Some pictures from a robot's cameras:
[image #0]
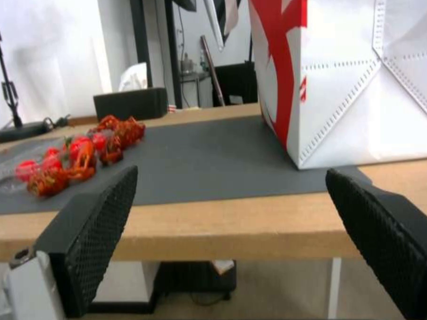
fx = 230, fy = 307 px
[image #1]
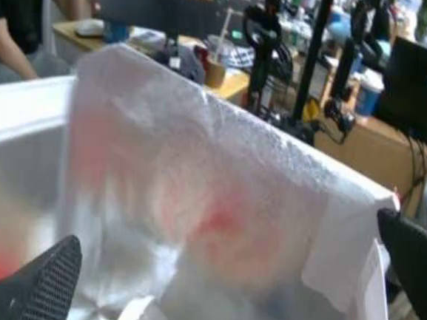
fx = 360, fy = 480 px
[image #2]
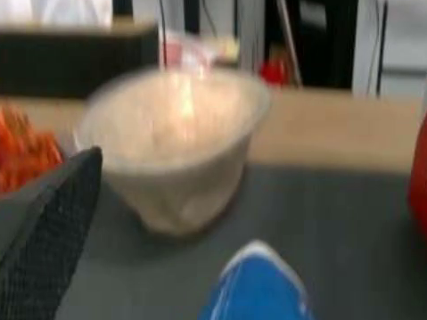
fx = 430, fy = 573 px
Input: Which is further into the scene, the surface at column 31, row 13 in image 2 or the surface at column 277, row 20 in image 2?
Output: The surface at column 277, row 20 in image 2
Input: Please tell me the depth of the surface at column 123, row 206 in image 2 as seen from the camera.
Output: 39.1 cm
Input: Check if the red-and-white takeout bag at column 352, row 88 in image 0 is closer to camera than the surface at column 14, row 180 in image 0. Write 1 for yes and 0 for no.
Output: 1
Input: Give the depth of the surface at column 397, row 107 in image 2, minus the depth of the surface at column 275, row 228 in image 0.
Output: 37.5 cm
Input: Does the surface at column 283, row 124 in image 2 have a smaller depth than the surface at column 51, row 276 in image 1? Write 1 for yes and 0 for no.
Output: 0
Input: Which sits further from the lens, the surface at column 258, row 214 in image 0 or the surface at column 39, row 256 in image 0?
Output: The surface at column 258, row 214 in image 0
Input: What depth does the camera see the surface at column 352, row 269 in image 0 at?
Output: 126.9 cm
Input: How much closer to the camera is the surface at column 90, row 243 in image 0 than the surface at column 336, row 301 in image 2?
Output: 20.5 cm
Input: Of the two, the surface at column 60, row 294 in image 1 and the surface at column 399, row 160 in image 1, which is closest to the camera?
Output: The surface at column 60, row 294 in image 1
